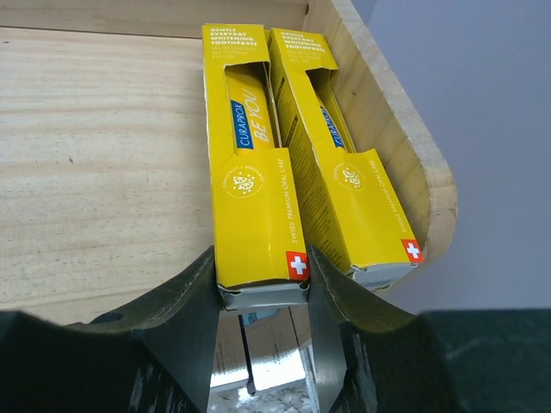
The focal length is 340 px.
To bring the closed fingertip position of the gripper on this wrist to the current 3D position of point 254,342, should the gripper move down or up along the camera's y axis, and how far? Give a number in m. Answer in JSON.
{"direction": "down", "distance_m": 0.102}

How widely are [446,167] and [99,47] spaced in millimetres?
215

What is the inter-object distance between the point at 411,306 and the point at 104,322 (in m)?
0.360

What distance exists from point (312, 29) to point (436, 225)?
163mm

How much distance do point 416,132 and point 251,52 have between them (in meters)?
0.100

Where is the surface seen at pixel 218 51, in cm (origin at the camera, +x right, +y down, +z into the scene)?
(-3.3, -8.7, 18.5)

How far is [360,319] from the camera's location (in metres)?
0.069

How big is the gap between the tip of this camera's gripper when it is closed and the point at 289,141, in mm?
62

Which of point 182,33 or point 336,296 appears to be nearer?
point 336,296

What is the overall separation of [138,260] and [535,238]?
26.5cm

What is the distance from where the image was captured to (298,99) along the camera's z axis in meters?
0.171

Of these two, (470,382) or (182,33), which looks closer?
(470,382)

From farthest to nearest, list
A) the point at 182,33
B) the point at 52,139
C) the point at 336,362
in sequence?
the point at 182,33 → the point at 52,139 → the point at 336,362

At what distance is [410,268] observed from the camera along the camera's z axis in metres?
0.138

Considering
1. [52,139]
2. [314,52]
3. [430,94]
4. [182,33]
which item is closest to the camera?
[52,139]

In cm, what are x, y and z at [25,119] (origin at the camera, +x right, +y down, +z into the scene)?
(-13.1, -4.6, 17.3)

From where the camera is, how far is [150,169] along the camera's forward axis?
0.174m

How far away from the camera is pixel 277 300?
130mm

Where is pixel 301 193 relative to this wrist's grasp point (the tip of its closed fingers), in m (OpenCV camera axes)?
(0.018, -0.027, 0.016)

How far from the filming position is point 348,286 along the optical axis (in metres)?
0.094

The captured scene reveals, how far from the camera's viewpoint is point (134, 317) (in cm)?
7.3

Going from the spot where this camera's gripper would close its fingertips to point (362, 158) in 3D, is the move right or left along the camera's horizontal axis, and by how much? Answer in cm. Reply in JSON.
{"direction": "right", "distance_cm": 4.6}

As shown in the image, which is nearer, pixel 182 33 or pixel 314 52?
pixel 314 52

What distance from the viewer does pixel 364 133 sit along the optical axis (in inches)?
7.15

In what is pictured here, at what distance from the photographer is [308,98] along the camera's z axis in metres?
0.174

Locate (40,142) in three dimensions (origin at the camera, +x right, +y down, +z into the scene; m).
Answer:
(-0.120, -0.033, 0.168)

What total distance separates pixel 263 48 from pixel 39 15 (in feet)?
0.452
